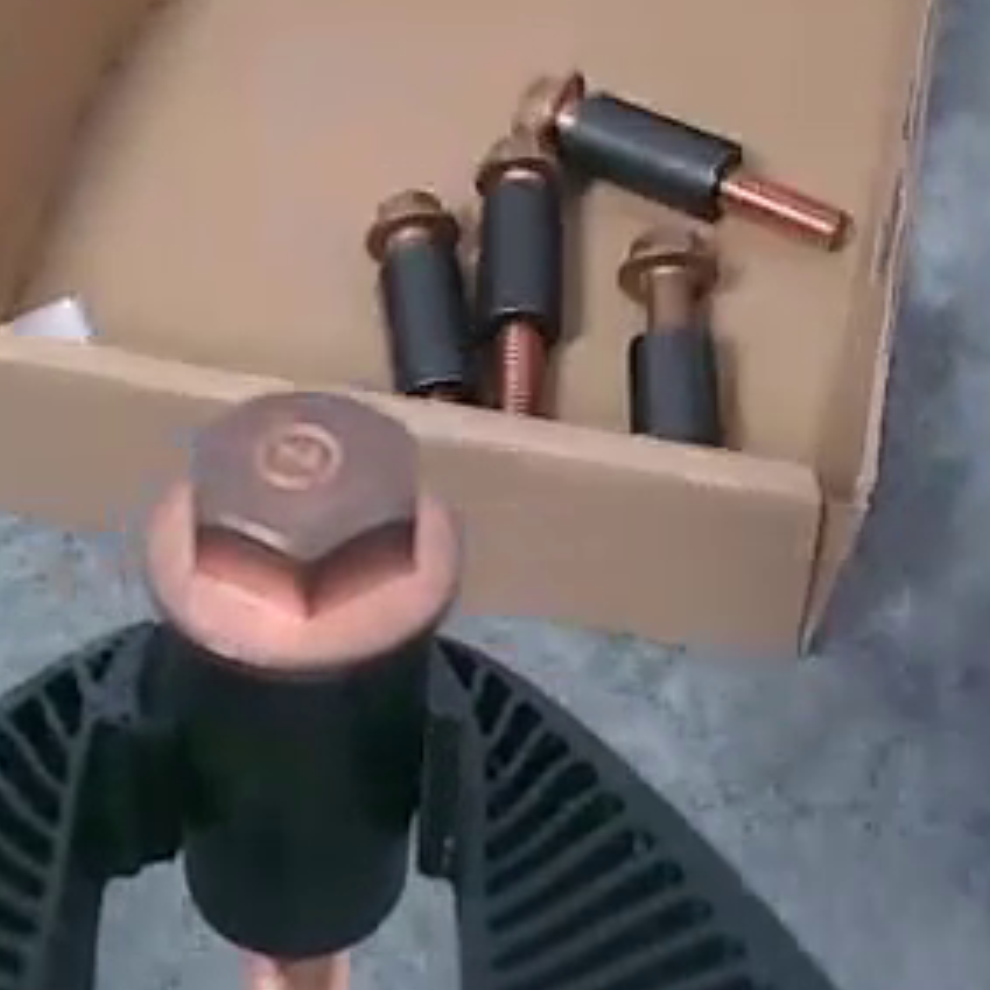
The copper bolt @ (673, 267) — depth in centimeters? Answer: 32.5 cm
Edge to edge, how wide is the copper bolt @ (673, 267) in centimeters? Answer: 1.9 cm
